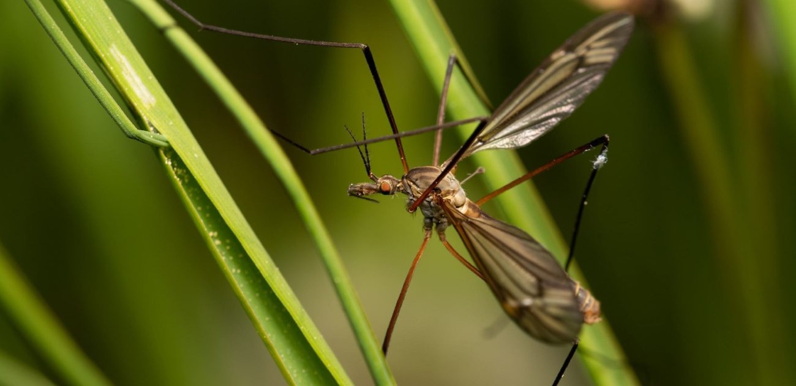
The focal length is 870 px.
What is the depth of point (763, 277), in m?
0.07
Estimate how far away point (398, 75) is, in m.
0.08
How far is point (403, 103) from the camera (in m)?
0.08
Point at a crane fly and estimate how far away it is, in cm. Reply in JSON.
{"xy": [498, 238], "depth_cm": 6.0}
